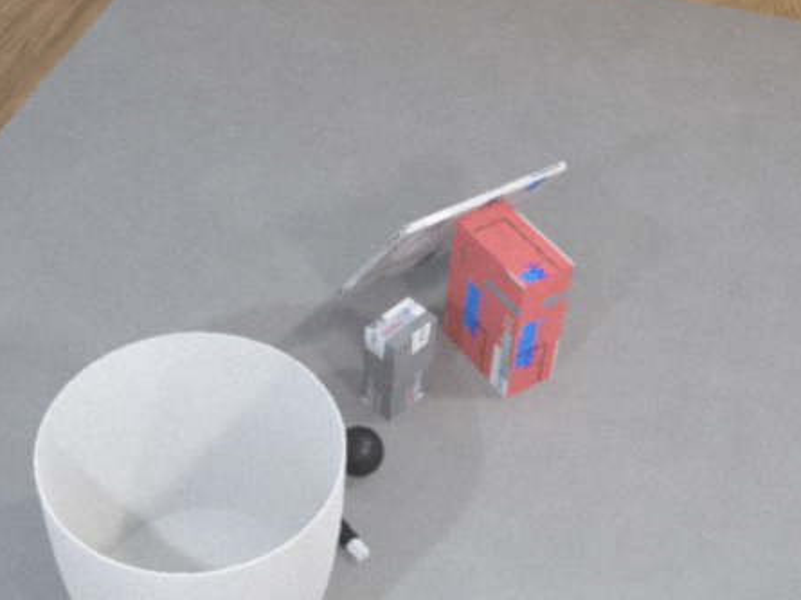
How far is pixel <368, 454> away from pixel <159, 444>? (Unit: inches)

6.8

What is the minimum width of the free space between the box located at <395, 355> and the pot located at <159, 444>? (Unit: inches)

5.2

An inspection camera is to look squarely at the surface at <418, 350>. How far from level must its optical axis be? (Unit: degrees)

0

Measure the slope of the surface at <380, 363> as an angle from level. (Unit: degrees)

90

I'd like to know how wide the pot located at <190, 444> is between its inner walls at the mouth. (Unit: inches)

8.1

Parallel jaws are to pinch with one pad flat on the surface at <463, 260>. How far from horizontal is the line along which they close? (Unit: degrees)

0

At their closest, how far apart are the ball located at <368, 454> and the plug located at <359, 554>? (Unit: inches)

1.4

